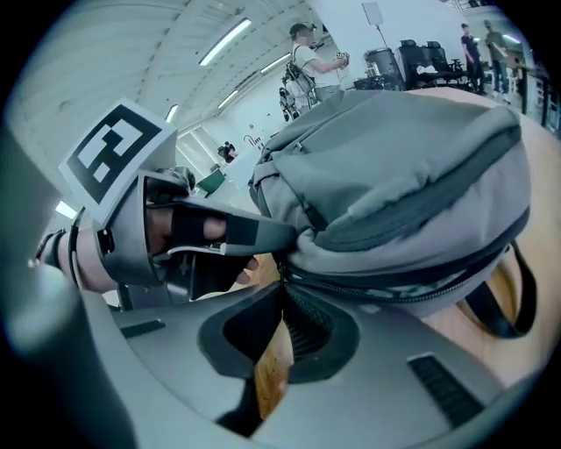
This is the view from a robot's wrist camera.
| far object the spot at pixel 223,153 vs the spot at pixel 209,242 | the spot at pixel 223,153 |
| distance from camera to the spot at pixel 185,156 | 4494 mm |
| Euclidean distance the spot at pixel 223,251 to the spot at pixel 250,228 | 27 mm |
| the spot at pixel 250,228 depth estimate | 106 mm |
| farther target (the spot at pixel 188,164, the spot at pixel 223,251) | the spot at pixel 188,164 |
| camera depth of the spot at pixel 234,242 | 101 mm |
